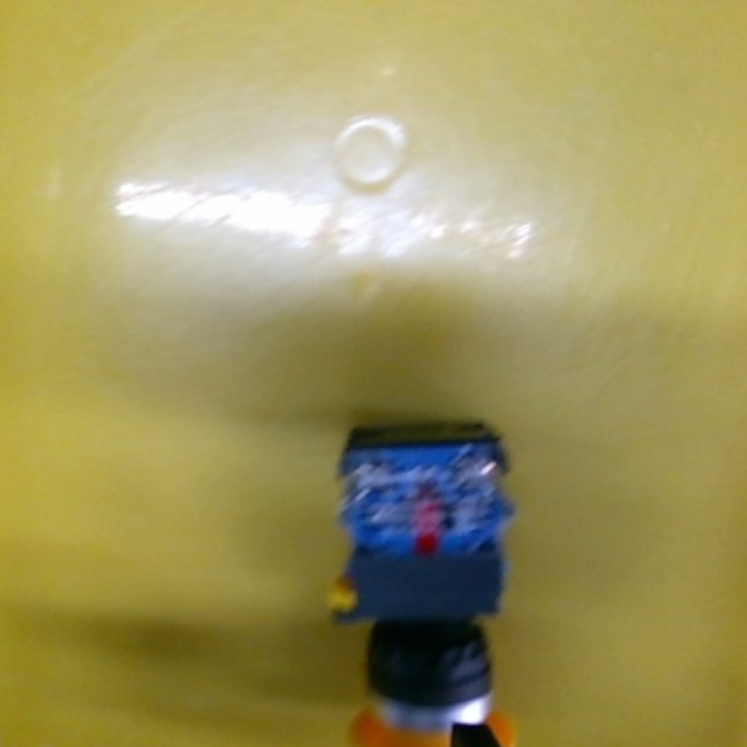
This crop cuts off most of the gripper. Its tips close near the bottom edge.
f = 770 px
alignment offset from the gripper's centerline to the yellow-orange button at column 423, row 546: Right: 4 centimetres / up: 4 centimetres.
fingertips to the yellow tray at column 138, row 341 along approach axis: 3 centimetres.
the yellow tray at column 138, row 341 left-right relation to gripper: Left.
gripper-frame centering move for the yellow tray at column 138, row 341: Left: 2 centimetres / up: 9 centimetres.
